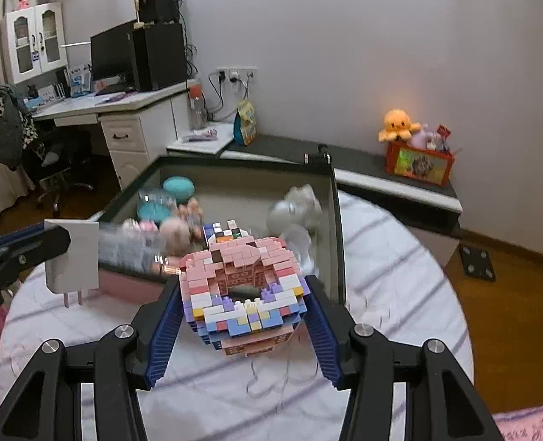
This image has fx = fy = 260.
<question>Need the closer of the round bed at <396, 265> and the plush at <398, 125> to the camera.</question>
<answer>round bed</answer>
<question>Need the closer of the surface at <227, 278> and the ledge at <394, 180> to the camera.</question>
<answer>surface at <227, 278></answer>
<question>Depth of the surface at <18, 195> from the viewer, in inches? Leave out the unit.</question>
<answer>60.5</answer>
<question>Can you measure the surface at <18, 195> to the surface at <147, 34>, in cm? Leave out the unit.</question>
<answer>194.5</answer>
